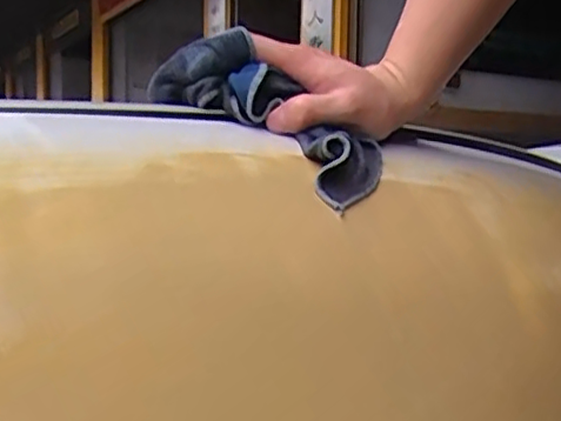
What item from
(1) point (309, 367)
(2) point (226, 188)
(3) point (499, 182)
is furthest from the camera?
(3) point (499, 182)

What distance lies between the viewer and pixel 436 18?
49.5 centimetres

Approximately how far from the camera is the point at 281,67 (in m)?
0.47

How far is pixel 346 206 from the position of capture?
0.39 meters

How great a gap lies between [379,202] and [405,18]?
0.570ft

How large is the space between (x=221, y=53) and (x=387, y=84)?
11.9 cm

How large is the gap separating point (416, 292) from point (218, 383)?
133 mm

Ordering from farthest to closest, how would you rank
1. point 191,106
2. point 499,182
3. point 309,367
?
point 499,182 → point 191,106 → point 309,367

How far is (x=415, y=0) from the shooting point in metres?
0.51

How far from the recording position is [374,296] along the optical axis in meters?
0.37

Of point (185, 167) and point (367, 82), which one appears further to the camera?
point (367, 82)

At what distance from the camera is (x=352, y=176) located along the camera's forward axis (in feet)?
1.37

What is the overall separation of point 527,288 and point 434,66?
0.17 meters

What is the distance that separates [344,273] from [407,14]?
238 millimetres

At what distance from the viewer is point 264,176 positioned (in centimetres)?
39.7

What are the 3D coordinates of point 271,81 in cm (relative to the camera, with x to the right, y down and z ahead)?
(-0.6, -8.7, 45.8)

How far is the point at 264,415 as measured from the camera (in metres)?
0.33

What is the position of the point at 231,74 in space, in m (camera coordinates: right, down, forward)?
(-0.033, -0.092, 0.459)

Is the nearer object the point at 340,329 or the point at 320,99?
the point at 340,329

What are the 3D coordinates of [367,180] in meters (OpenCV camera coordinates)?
(0.054, -0.019, 0.422)

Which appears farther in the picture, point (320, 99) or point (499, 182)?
point (499, 182)

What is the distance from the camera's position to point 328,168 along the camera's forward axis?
1.295 feet

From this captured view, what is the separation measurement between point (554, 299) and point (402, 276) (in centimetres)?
13.2
